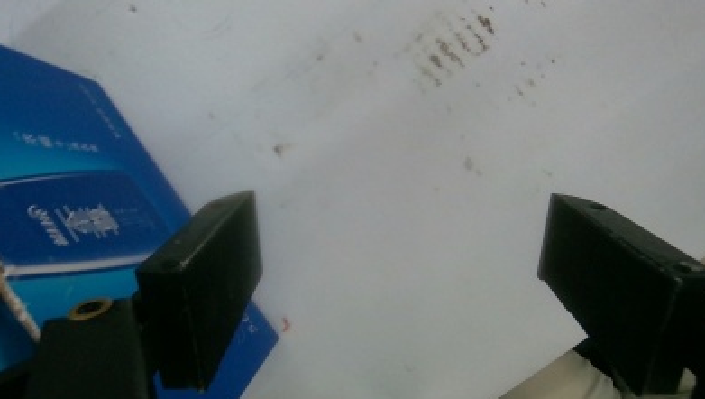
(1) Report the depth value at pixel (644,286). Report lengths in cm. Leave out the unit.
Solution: 7
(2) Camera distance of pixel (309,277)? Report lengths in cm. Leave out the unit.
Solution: 30
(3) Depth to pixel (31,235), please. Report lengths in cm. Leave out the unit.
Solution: 17
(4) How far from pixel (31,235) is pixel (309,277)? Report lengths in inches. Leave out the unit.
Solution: 7
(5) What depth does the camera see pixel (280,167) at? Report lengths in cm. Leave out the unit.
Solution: 30
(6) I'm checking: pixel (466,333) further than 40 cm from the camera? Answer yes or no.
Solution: no
